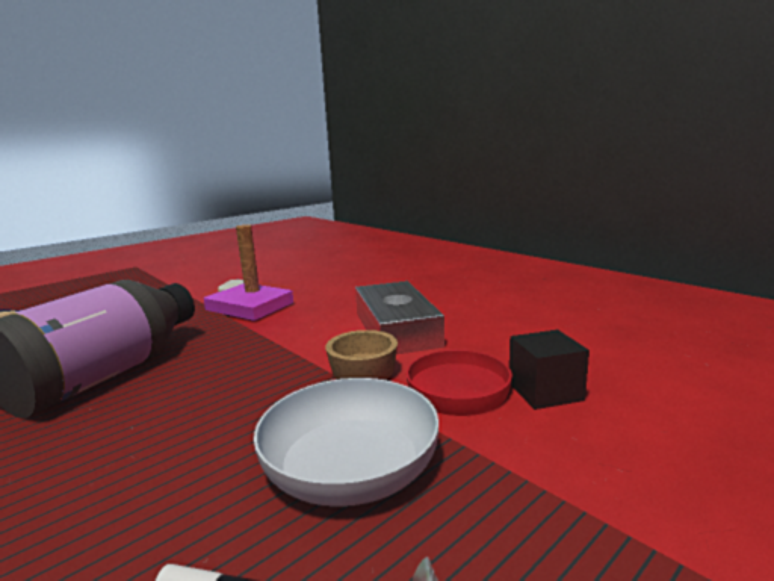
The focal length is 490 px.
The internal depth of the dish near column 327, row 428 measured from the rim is 0.7 inches.
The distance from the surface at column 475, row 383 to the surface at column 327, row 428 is 3.7 inches.
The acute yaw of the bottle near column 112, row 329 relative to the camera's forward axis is 27°.
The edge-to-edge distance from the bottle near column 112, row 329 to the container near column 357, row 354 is 4.4 inches.
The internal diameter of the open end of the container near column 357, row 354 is 1.5 inches.
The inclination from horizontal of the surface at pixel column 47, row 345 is 60°.
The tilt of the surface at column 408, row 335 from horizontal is 90°.
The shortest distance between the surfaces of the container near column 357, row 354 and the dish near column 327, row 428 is 1.0 inches.
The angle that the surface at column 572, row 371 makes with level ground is 90°.
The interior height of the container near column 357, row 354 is 0.5 inches.
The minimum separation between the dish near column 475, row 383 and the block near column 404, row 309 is 1.1 inches.
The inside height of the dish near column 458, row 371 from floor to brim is 0.3 inches.
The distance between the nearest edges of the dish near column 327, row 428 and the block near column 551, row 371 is 2.5 inches.
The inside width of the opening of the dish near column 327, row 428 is 3.1 inches.
